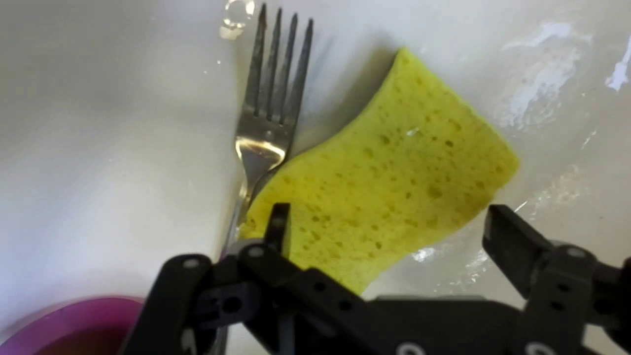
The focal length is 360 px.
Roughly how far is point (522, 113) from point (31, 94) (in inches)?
9.10

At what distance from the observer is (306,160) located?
0.171 m

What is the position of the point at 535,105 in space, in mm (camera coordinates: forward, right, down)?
(165, 99, -33)

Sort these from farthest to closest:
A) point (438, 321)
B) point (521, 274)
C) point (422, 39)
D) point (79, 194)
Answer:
point (79, 194) → point (422, 39) → point (521, 274) → point (438, 321)

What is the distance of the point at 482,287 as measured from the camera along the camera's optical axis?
0.193 m

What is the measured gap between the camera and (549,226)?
18.1 centimetres

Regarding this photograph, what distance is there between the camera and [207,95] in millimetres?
170

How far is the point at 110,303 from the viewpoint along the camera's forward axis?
0.206 m

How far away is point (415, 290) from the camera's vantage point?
0.646 ft

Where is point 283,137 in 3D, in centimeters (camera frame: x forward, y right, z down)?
(17.3, -1.7, -2.0)

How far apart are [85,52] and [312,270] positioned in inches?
5.93

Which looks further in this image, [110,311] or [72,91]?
[110,311]

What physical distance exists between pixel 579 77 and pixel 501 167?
0.176 feet

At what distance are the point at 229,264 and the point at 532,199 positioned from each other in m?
0.148

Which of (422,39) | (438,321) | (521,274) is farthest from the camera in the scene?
(422,39)

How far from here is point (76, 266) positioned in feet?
0.665

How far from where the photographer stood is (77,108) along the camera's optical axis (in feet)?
0.573

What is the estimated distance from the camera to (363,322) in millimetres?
77

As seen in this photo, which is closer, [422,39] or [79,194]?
[422,39]

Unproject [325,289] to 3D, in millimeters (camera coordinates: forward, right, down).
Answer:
(90, 2, 28)

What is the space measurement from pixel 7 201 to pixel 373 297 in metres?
0.202

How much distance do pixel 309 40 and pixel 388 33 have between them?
0.035 metres

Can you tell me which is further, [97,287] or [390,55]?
[97,287]
